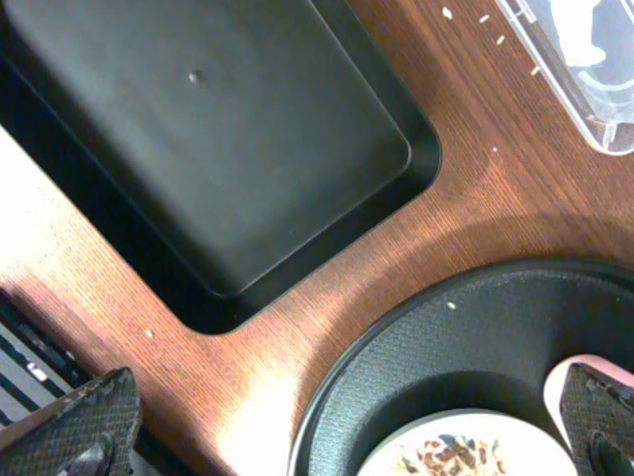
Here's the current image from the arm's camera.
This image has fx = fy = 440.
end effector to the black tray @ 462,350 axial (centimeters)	18.3
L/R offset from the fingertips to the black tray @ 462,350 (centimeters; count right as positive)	+8.0
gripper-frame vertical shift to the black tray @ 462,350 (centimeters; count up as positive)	-14.7
